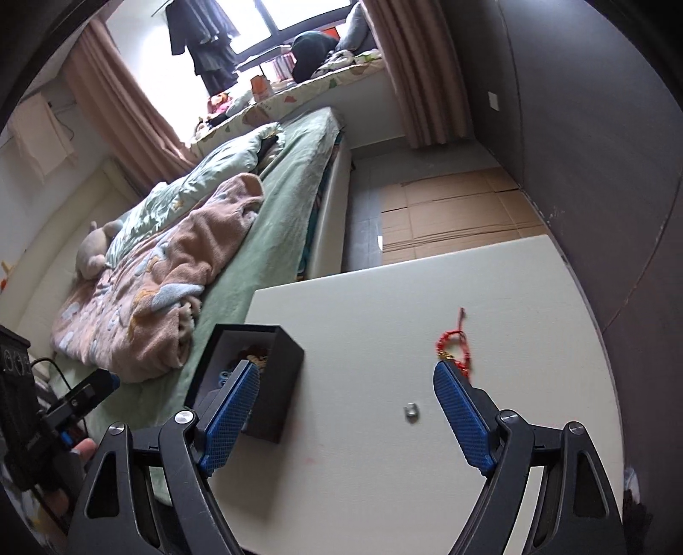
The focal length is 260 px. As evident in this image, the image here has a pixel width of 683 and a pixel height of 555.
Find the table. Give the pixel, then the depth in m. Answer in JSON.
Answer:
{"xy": [384, 491], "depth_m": 0.179}

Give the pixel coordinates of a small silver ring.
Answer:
(412,411)

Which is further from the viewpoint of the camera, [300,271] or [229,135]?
[229,135]

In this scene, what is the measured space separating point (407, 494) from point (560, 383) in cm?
16.8

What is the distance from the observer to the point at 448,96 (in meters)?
1.093

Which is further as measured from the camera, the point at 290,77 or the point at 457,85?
the point at 290,77

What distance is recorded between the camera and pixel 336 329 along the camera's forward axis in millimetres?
307

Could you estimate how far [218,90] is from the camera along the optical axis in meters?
1.455

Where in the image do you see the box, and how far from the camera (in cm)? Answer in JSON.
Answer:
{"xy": [282, 381], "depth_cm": 25.8}

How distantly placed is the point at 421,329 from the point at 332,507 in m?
0.200

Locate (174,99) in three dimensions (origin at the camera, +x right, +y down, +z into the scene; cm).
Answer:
(-140.9, -160.8, 136.5)

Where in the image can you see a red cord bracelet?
(454, 348)

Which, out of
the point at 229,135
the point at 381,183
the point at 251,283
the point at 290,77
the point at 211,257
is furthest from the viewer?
the point at 290,77

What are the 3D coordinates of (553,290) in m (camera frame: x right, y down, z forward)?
(0.226, -0.004, 0.221)

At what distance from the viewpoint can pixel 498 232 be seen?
0.846 m

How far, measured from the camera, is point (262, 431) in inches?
8.70

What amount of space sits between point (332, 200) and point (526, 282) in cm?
79.1

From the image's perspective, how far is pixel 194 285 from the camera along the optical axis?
0.435 metres

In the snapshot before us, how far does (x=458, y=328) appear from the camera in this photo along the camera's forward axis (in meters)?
0.250

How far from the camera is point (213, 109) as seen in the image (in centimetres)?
180.9

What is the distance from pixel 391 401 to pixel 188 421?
0.199m
